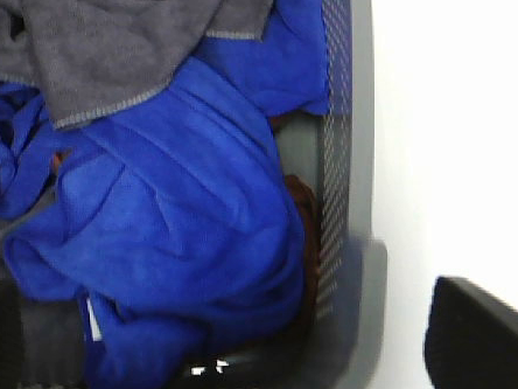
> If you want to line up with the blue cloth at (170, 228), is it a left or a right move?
left
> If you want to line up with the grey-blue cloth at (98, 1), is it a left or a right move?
left
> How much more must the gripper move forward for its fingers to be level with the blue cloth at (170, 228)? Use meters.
0.204m
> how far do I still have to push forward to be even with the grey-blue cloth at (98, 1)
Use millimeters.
326mm
